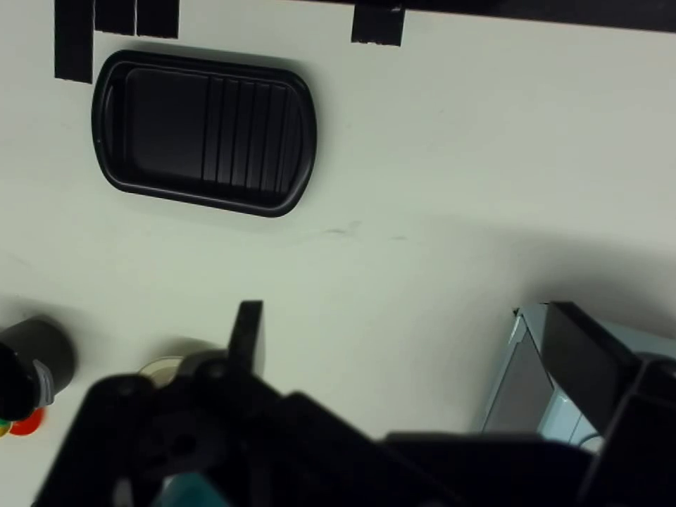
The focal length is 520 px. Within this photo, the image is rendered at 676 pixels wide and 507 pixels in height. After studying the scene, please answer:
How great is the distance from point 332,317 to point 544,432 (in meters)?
0.27

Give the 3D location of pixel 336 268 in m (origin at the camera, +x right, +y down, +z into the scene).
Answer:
(-0.003, 0.017, 0.592)

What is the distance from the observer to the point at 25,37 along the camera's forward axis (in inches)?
22.40

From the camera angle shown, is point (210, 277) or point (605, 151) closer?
point (605, 151)

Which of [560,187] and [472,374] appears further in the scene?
[472,374]

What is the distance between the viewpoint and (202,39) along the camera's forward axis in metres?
0.54

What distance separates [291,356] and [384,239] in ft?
0.62

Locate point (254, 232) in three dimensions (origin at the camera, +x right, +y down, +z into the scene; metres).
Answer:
(-0.097, -0.025, 0.595)

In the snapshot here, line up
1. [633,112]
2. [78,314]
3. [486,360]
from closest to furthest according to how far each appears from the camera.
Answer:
[633,112], [486,360], [78,314]

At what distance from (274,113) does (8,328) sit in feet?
1.46

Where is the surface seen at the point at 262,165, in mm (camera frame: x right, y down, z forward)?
(-83, -97, 561)

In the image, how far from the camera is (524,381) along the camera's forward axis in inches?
18.81

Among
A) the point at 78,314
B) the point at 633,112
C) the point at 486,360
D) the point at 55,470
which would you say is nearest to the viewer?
the point at 55,470

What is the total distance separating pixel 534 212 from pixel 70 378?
61.2 centimetres

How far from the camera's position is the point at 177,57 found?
1.756 feet

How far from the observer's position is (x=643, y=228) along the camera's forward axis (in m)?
0.53

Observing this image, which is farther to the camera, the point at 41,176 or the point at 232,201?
the point at 41,176

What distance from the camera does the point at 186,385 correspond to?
0.11 metres

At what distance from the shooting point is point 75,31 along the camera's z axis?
558mm

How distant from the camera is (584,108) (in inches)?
19.93

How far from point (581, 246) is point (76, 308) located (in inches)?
24.08

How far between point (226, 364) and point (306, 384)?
0.54 metres

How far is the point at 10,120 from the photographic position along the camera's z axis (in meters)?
0.60
